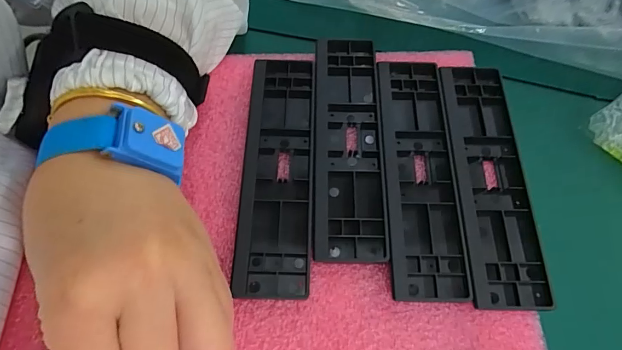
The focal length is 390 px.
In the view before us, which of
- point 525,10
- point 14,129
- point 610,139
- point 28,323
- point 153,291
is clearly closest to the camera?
point 153,291

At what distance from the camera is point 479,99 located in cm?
26.1

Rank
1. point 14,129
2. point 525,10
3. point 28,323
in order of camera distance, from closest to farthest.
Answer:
1. point 28,323
2. point 14,129
3. point 525,10

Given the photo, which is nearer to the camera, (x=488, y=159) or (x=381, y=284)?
(x=381, y=284)

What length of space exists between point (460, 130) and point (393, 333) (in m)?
0.132

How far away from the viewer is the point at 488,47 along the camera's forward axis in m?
0.310

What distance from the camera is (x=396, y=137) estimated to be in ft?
0.818

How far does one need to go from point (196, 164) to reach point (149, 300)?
118 millimetres

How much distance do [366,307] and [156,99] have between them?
15.8cm

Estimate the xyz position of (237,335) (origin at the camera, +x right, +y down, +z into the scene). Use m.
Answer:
(-0.038, 0.084, 0.203)

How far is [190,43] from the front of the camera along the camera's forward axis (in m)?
0.230

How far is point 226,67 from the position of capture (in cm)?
27.7

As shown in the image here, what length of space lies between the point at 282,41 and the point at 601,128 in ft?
0.812

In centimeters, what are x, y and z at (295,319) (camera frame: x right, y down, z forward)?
(-0.8, 7.7, 20.7)

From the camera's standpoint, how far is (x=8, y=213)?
0.181m

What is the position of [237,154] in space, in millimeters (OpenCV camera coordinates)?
(-47, -13, 248)

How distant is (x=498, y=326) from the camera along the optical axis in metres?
0.207

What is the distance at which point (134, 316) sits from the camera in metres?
0.140

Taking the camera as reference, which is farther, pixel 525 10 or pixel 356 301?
pixel 525 10

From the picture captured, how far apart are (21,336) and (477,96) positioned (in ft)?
0.996

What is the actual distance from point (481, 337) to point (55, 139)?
0.234 meters

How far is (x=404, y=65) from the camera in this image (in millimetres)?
274

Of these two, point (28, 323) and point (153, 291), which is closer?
point (153, 291)
